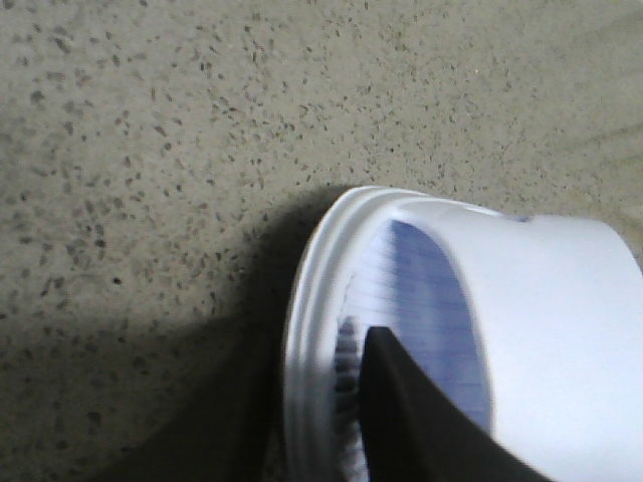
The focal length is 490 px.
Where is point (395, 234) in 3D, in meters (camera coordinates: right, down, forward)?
(0.021, 0.004, 0.141)

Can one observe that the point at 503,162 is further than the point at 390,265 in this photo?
Yes

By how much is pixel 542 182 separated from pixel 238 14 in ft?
0.629

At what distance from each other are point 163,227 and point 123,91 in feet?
0.111

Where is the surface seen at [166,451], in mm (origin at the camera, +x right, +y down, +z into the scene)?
(-22, 32, 69)

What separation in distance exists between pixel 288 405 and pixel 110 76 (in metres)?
0.085

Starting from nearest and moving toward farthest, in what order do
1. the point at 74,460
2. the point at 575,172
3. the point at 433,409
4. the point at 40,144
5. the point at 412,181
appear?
the point at 74,460, the point at 433,409, the point at 40,144, the point at 412,181, the point at 575,172

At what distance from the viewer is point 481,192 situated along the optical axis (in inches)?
8.81

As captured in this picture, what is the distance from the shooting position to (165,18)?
0.132m

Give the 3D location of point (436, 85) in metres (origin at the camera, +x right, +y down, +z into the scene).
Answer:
(0.050, -0.059, 0.216)

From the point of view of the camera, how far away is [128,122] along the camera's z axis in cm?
11.9

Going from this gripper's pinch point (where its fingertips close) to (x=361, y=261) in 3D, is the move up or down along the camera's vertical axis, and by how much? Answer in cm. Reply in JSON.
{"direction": "up", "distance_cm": 2.2}

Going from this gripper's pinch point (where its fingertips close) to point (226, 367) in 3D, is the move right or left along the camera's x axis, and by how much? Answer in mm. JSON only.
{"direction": "left", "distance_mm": 17}

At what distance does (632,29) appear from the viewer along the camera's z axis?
0.464 metres

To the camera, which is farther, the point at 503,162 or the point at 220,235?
the point at 503,162

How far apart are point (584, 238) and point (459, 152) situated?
0.071 meters

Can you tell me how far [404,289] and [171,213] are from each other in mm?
66

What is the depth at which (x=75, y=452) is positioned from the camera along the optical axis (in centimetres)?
9.8

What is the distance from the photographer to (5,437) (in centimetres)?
9.2

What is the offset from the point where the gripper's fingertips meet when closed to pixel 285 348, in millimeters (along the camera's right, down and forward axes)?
(-7, -6, -11)

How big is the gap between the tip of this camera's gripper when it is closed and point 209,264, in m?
0.037

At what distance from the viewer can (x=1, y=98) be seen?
102mm

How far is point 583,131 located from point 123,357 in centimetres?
31.7

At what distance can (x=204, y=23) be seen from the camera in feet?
0.459

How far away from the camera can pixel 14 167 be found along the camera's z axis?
10.1 cm

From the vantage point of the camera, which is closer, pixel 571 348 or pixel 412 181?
pixel 571 348

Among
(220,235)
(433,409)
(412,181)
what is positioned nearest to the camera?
(433,409)
